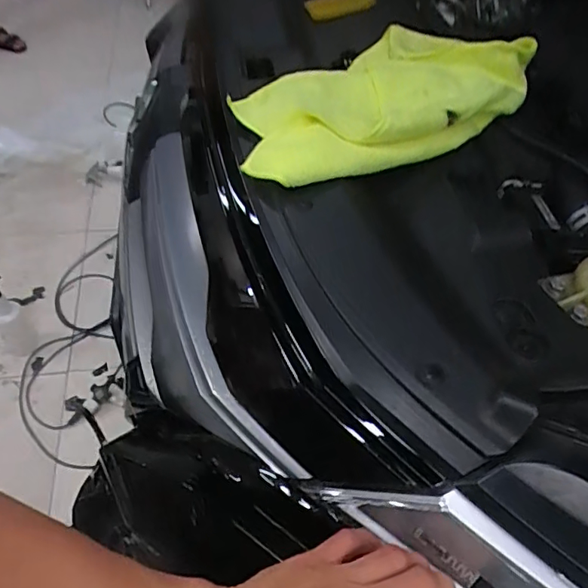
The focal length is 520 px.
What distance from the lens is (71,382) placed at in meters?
1.618

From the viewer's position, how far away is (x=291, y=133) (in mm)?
513

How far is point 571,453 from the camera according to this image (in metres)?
0.303

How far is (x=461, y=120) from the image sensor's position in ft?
1.766

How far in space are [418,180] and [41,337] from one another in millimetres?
1511

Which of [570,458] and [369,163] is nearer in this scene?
[570,458]

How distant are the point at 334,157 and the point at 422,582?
1.195ft

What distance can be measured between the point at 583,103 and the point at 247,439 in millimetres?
646

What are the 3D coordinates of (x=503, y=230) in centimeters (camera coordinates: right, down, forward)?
(19.4, -5.9, 47.7)

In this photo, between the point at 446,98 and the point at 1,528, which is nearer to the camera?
the point at 1,528

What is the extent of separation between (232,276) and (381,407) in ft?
2.896

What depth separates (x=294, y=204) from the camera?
0.471 metres

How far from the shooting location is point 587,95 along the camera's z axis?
701 mm

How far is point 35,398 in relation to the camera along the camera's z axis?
1573 millimetres

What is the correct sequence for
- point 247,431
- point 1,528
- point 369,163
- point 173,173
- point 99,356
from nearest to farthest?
point 1,528 → point 247,431 → point 369,163 → point 173,173 → point 99,356

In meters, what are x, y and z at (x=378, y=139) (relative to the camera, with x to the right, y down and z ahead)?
(0.083, -0.151, 0.504)

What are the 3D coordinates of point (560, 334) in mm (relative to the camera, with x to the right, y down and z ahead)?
(209, 32, 404)

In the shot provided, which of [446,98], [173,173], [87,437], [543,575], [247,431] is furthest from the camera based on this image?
[87,437]

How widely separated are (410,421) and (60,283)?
179.6 centimetres

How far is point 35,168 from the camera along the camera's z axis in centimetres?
240.3

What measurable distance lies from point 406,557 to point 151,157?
1.963 feet

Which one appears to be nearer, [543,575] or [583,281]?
[543,575]

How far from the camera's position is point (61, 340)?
1707 millimetres
